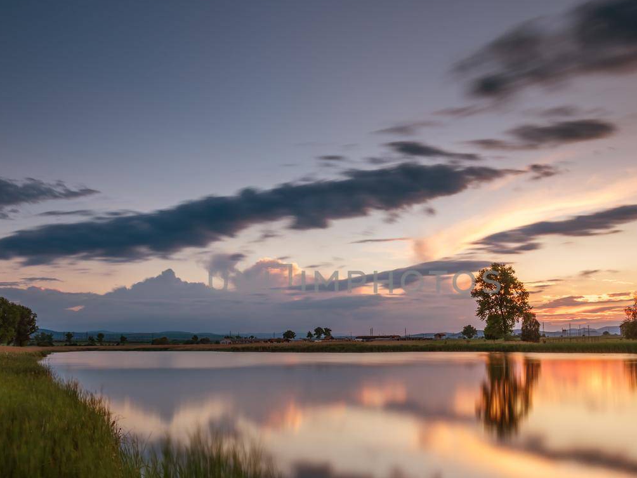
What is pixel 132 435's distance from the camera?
15.2 meters

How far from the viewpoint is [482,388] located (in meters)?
29.2

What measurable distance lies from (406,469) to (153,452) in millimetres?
6928

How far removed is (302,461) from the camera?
42.1 feet

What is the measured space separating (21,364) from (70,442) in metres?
31.5

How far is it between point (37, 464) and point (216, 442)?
8.57 feet

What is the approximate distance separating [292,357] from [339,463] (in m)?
62.7

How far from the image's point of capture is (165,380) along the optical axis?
121ft

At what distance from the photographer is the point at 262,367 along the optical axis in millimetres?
50081

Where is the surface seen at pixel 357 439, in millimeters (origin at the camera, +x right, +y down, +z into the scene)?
(1235, 6282, 15609)

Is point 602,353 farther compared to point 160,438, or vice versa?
point 602,353

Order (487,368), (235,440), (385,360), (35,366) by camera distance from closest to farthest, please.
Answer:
1. (235,440)
2. (35,366)
3. (487,368)
4. (385,360)

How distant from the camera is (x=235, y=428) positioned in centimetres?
1728

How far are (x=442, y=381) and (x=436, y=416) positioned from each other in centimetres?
1437

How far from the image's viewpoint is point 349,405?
2274 cm

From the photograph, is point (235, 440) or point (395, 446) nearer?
point (235, 440)

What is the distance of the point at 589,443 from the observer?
14.9 m

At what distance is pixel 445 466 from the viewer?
12.3 metres

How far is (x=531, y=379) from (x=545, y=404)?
12920mm

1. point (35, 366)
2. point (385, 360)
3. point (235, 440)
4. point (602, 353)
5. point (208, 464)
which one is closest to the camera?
point (208, 464)

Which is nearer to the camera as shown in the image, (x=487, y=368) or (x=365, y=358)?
(x=487, y=368)

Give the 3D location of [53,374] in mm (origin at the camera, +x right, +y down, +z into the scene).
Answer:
(-16825, 8813, 33639)

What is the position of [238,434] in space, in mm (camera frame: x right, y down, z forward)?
(-2462, 6159, 15931)
